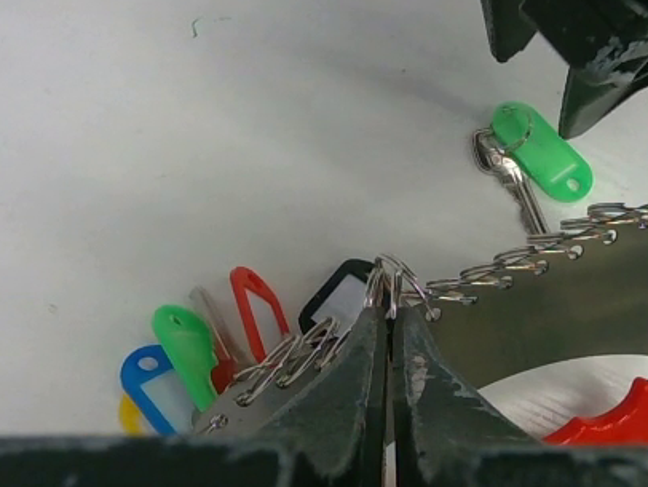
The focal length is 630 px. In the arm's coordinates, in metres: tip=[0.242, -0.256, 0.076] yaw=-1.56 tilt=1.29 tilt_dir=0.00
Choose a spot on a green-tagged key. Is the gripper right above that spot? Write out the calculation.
Green-tagged key: at (530, 141)
Spot straight below the gripper: (385, 375)
Offset right in the image ~ 0.057 m
Offset up in the image ~ 0.090 m
Image right, in the arm's axes = (cos(yaw), sin(yaw)) = (cos(-1.56), sin(-1.56)) = (0.011, -1.000)
Image up, in the arm's axes = (-sin(yaw), cos(yaw)) = (1.000, 0.011)
Move = offset right * image right + offset up * image up = 0.057 * (0.011, -1.000) + 0.090 * (1.000, 0.011) = (0.091, -0.056) m
Target = tip + move = (0.242, -0.256) + (0.091, -0.056) = (0.333, -0.312) m
Distance to move = sqrt(0.091**2 + (-0.056)**2) = 0.107 m
Lined up (within 0.02 m)? 0.107 >= 0.02, so no
